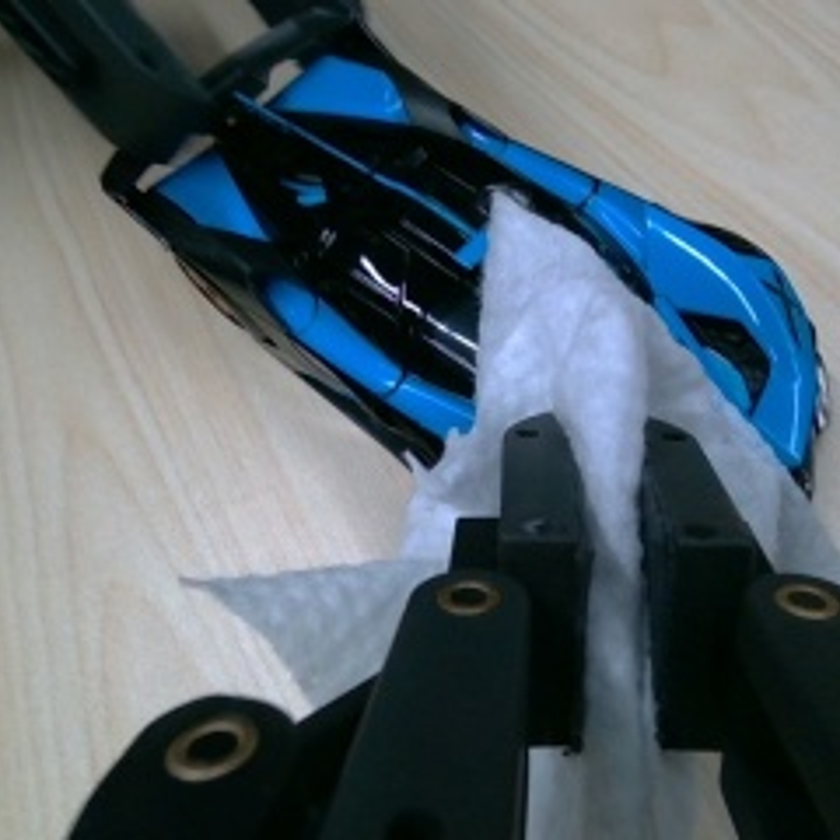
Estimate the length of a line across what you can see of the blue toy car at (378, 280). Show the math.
Real size ≈ 6.5 cm
Edges: (315, 387), (474, 119)
Size in the image = √((474 − 315)² + (387 − 119)²) = 312 px
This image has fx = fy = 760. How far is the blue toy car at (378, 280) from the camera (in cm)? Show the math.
Distance = focal length × real size ÷ size in the image = 760 × 6.5 ÷ 312 = 15.8 cm
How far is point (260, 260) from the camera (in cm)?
14.6
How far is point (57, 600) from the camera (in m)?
0.145
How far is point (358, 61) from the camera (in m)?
0.167
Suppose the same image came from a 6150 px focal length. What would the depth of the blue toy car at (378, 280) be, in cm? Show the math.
Distance = focal length × real size ÷ size in the image = 6150 × 6.5 ÷ 312 = 128.1 cm
